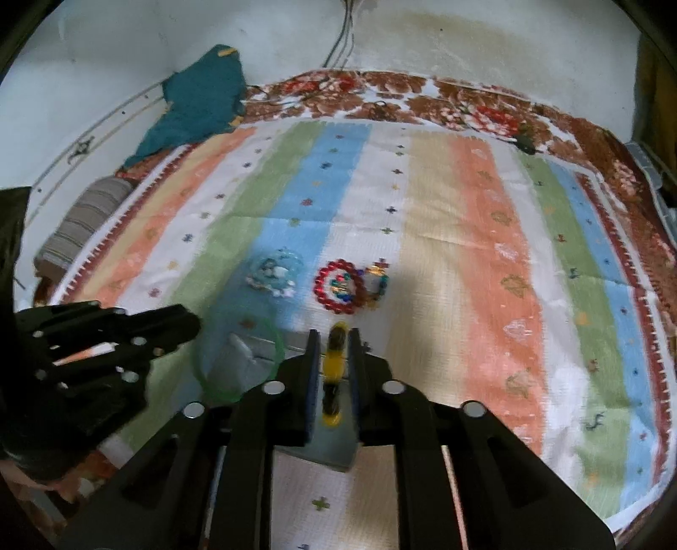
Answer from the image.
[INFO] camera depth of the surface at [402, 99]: 65 centimetres
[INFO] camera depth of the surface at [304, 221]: 40 centimetres
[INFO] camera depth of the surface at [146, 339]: 10 centimetres
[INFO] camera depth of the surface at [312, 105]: 69 centimetres
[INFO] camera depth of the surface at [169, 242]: 40 centimetres
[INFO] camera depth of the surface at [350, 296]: 31 centimetres
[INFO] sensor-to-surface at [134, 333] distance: 11 centimetres
